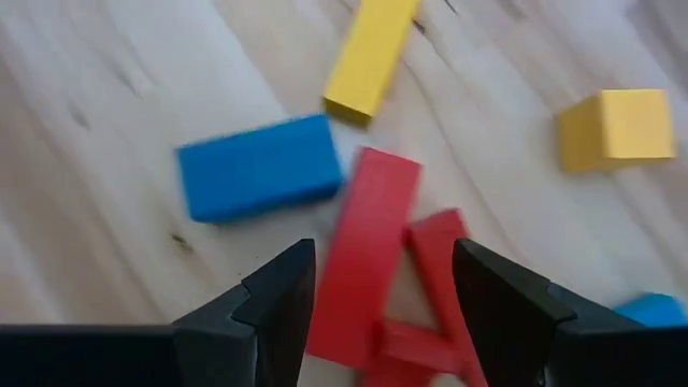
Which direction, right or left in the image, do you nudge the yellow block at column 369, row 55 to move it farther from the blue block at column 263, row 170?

Right.

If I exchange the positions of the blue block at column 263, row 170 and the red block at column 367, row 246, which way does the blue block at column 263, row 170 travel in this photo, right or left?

Right.

